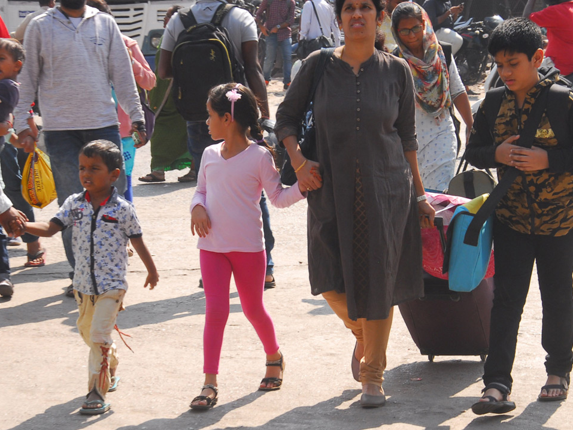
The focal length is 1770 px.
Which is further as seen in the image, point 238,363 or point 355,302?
point 238,363

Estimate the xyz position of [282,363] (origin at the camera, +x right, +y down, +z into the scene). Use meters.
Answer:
(-0.02, 0.74, 8.86)

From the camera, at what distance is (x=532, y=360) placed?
30.1 feet

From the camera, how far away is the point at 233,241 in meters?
8.39

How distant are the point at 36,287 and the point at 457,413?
559cm

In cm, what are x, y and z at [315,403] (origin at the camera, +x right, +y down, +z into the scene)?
(14, 89, 838)

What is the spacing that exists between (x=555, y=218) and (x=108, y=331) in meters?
2.14

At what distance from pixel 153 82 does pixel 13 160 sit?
1707 millimetres

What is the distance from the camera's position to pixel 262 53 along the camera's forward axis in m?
42.7

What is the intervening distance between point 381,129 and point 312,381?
1697 millimetres

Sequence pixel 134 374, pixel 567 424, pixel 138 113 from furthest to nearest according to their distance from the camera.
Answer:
pixel 138 113 → pixel 134 374 → pixel 567 424

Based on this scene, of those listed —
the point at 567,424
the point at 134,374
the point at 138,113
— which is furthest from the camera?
the point at 138,113

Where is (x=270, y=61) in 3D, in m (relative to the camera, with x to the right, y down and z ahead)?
(-0.31, -3.08, 35.72)

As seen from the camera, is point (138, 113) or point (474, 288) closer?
point (474, 288)

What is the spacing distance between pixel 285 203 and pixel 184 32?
3.77 m

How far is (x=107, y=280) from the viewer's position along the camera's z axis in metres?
8.33

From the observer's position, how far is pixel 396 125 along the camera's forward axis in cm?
817

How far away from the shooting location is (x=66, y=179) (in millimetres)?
11763

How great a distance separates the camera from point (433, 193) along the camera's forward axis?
8.82 m

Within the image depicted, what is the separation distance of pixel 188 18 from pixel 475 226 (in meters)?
4.64

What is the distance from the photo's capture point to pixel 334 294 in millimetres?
8214

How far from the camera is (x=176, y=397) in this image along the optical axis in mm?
8648
